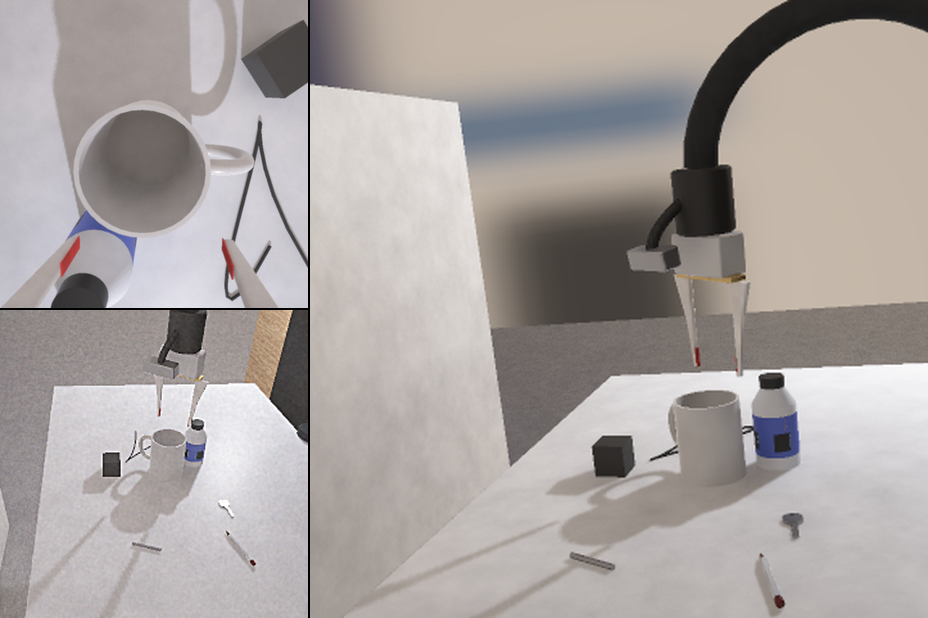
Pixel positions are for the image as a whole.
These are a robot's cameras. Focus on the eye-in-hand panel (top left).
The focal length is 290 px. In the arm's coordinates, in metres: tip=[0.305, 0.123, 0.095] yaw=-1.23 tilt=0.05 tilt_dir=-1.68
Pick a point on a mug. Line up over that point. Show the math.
Mug: at (148, 169)
Where the gripper would land: (154, 175)
Error right in the image ≈ -0.005 m
Error up in the image ≈ 0.006 m
Image right, in the arm's axes = (cos(yaw), sin(yaw)) = (cos(-1.23), sin(-1.23)) = (0.334, -0.942)
Image up, in the arm's axes = (-sin(yaw), cos(yaw)) = (0.942, 0.334)
Move = error right × image right + error up × image up = -0.005 × (0.334, -0.942) + 0.006 × (0.942, 0.334) = (0.004, 0.007) m
Target = tip + move = (0.305, 0.123) + (0.004, 0.007) = (0.309, 0.130) m
Distance to move = √(0.004² + 0.007²) = 0.008 m
Already lined up (within 0.02 m)? 0.008 < 0.02, so yes
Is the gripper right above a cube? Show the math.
Cube: at (286, 61)
Where the gripper would land: (154, 175)
Error right in the image ≈ 0.097 m
Error up in the image ≈ 0.096 m
Image right, in the arm's axes = (cos(yaw), sin(yaw)) = (cos(-1.23), sin(-1.23)) = (0.334, -0.942)
Image up, in the arm's axes = (-sin(yaw), cos(yaw)) = (0.942, 0.334)
Move = error right × image right + error up × image up = 0.097 × (0.334, -0.942) + 0.096 × (0.942, 0.334) = (0.123, -0.059) m
Target = tip + move = (0.305, 0.123) + (0.123, -0.059) = (0.428, 0.064) m
Distance to move = √(0.123² + (-0.059)²) = 0.136 m
Lined up (within 0.02 m)? 0.136 ≥ 0.02, so no
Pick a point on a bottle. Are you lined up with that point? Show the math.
Bottle: at (96, 267)
Where the gripper would land: (154, 175)
Error right in the image ≈ -0.034 m
Error up in the image ≈ -0.033 m
Image right, in the arm's axes = (cos(yaw), sin(yaw)) = (cos(-1.23), sin(-1.23)) = (0.334, -0.942)
Image up, in the arm's axes = (-sin(yaw), cos(yaw)) = (0.942, 0.334)
Move = error right × image right + error up × image up = -0.034 × (0.334, -0.942) + (-0.033) × (0.942, 0.334) = (-0.042, 0.021) m
Target = tip + move = (0.305, 0.123) + (-0.042, 0.021) = (0.263, 0.144) m
Distance to move = √((-0.042)² + 0.021²) = 0.047 m
Lined up (within 0.02 m)? 0.047 ≥ 0.02, so no
